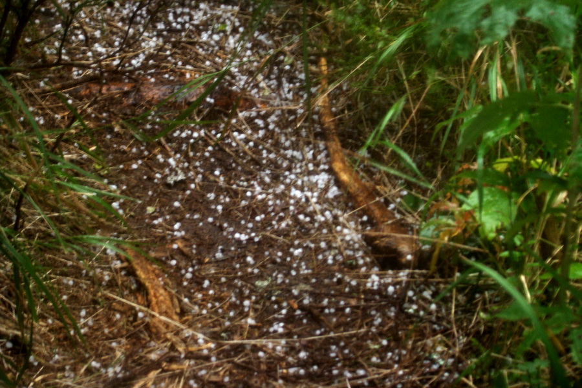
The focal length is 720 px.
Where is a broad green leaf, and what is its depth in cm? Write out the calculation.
Location: (495, 117)
Endpoints: (457, 147), (534, 92)
Span in the image = √((534 − 457)² + (147 − 92)²) = 95 px
Real span ≈ 12.9 cm
Depth = focal length × real span / span in the image = 720 × 12.9 / 95 = 97.8 cm
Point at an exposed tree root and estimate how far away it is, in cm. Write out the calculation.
Location: (365, 194)
Endpoints: (320, 59), (401, 266)
Span in the image = √((401 − 320)² + (266 − 59)²) = 222 px
Real span ≈ 45.6 cm
Depth = focal length × real span / span in the image = 720 × 45.6 / 222 = 147.9 cm
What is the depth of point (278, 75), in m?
1.697
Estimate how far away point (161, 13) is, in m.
1.789
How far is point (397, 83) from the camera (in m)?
1.486
